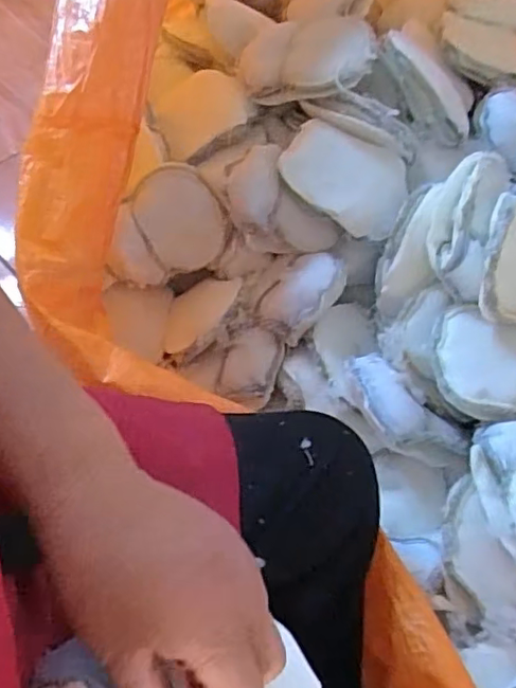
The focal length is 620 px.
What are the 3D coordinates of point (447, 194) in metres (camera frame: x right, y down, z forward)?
(0.218, -0.173, 0.711)

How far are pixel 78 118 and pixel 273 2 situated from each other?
0.51m

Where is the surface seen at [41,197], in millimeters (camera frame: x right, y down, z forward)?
(-216, -147, 609)

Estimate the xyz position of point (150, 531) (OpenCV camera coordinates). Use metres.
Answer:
(-0.046, 0.080, 0.267)

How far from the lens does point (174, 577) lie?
260 millimetres

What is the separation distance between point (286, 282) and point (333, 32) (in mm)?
340

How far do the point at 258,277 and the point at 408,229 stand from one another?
20.7cm

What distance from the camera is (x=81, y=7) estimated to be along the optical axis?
2.017 ft

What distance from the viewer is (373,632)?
55.2 centimetres

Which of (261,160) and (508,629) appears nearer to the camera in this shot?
(508,629)

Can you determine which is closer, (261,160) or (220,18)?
(261,160)

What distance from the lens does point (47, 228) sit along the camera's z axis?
615mm

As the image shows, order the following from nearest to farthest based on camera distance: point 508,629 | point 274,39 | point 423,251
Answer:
point 508,629 → point 423,251 → point 274,39

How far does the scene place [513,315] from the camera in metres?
0.72

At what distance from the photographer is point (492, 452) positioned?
0.65m

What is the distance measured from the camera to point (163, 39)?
0.95 m

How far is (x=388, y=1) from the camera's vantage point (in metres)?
1.01

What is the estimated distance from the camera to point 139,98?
0.62 meters

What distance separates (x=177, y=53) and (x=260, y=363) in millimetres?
527

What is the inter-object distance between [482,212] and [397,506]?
36.0 cm

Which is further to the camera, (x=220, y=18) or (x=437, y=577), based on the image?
(x=220, y=18)

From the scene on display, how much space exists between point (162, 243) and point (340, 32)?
36.5cm

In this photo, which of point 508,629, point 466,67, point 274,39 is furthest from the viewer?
point 466,67
